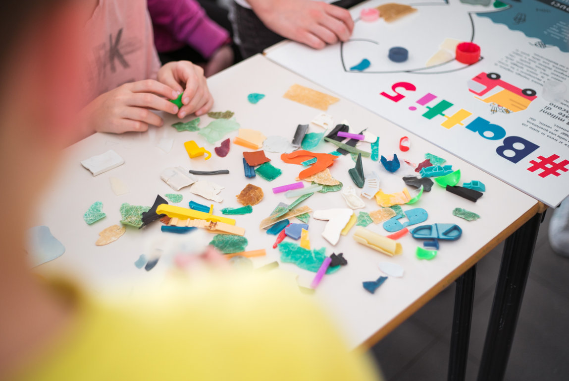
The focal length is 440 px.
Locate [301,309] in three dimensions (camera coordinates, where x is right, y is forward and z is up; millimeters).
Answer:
(19, 495, -134)

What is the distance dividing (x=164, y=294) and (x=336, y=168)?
0.32 m

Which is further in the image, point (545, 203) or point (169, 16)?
point (169, 16)

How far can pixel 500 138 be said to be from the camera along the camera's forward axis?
28.0 inches

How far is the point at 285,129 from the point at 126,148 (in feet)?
0.89

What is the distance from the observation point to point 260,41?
1172 millimetres

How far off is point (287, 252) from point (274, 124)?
290 mm

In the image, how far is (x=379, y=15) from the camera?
3.42 feet

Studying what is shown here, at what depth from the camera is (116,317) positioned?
0.50 m

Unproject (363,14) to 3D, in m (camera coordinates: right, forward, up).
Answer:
(0.19, 1.04, 0.41)

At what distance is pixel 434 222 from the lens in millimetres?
589

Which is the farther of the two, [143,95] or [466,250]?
[143,95]

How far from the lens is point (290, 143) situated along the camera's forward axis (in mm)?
729

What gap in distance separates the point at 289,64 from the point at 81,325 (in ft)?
2.13

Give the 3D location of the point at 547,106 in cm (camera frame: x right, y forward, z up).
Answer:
(46, 77, 15)

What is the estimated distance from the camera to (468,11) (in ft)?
3.37

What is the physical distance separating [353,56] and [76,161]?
1.89 feet

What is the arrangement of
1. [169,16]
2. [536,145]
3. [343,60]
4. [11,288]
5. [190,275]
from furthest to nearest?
[169,16], [343,60], [536,145], [190,275], [11,288]

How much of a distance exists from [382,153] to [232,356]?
1.31ft

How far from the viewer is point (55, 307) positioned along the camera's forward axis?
14.3 inches

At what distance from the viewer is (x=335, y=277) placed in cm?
53

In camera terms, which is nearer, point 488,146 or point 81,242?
point 81,242

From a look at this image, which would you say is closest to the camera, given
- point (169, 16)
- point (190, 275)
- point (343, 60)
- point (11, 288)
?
point (11, 288)
